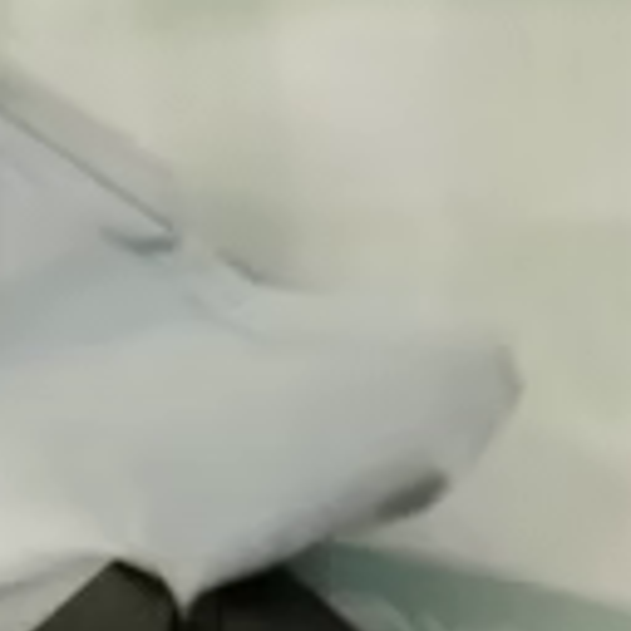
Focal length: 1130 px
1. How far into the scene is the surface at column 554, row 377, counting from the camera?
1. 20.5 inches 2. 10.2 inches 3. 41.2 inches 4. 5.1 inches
2
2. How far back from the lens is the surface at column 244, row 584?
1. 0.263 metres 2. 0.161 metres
2
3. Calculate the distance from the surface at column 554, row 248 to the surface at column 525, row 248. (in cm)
0.6 centimetres
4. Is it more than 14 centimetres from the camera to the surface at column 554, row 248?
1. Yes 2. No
1
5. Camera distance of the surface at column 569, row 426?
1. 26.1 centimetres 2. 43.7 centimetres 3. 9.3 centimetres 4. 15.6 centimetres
1
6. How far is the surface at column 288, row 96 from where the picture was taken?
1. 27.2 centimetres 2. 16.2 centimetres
1
